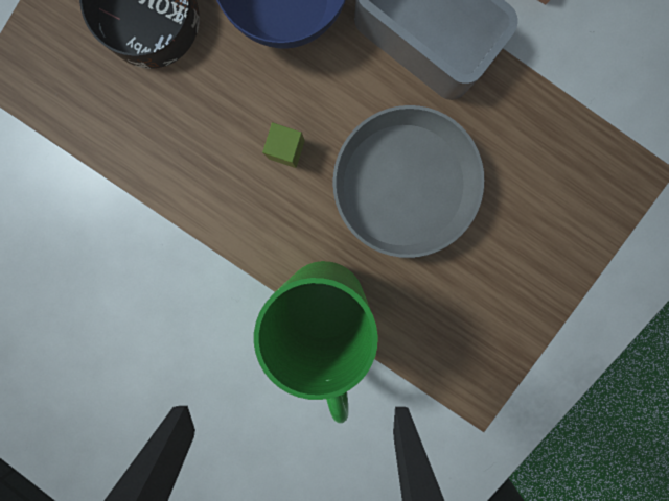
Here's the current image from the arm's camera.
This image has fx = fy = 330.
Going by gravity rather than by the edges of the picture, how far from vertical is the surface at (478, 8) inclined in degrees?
Approximately 0°
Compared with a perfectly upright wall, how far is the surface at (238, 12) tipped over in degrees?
Approximately 44°
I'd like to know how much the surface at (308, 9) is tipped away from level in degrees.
Approximately 0°
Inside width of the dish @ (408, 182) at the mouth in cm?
Approximately 11.5 centimeters
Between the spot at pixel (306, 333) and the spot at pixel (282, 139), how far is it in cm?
Approximately 16.6 centimeters
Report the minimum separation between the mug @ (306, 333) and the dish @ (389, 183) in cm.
Approximately 2.6 centimeters
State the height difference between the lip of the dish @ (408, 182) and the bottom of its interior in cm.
Approximately 2.0 centimeters
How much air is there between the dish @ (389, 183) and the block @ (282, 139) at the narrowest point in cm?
Approximately 3.3 centimeters
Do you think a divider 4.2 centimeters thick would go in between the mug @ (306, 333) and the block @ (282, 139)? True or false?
True
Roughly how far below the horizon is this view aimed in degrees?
Approximately 87°
